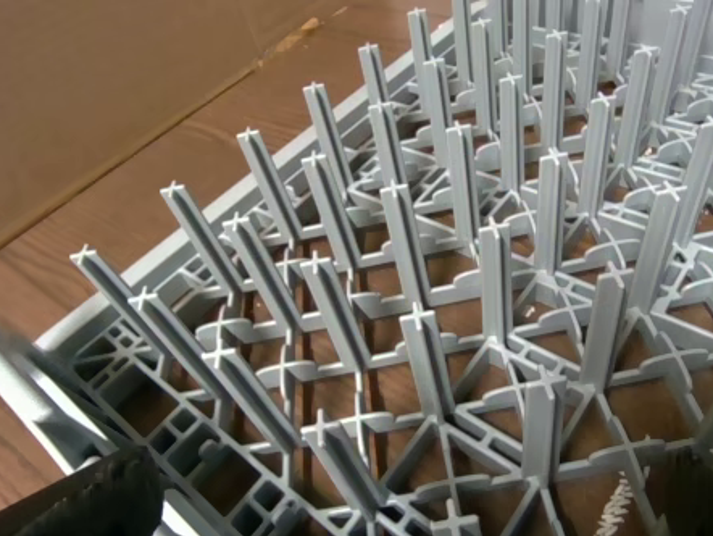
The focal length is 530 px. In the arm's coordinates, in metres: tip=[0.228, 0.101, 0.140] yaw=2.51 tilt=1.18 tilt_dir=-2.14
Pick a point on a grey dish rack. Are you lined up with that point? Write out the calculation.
Grey dish rack: at (534, 291)
Spot straight below the gripper: below the picture
Error right in the picture ≈ 0.051 m
Error up in the picture ≈ 0.152 m
Picture right, in the arm's axes = (cos(yaw), sin(yaw)) = (cos(2.51), sin(2.51)) = (-0.807, 0.590)
Picture up, in the arm's axes = (-sin(yaw), cos(yaw)) = (-0.590, -0.807)
Move = error right × picture right + error up × picture up = 0.051 × (-0.807, 0.590) + 0.152 × (-0.590, -0.807) = (-0.131, -0.093) m
Goal = tip + move = (0.228, 0.101) + (-0.131, -0.093) = (0.097, 0.008) m
Distance to move = √((-0.131)² + (-0.093)²) = 0.161 m
Lined up (within 0.02 m)? 0.161 ≥ 0.02, so no
